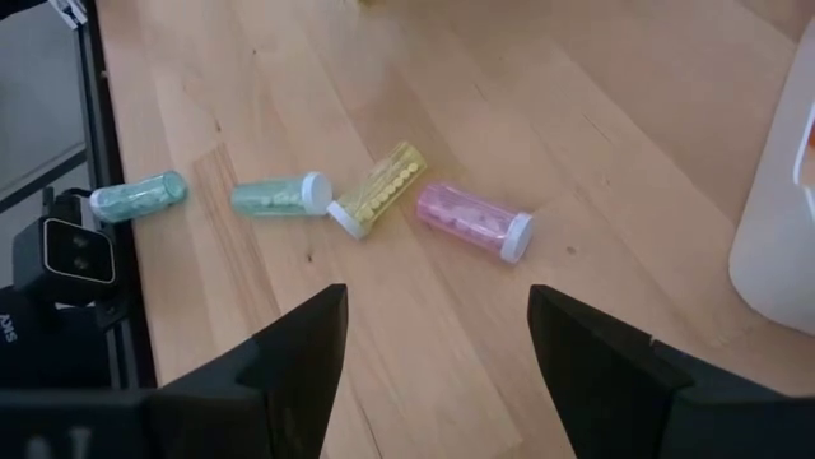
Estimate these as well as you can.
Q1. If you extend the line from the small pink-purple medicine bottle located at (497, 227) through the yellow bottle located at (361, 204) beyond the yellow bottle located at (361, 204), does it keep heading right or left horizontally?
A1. Left

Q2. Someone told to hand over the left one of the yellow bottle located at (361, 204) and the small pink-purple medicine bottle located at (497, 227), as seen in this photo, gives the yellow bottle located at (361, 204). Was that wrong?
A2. No

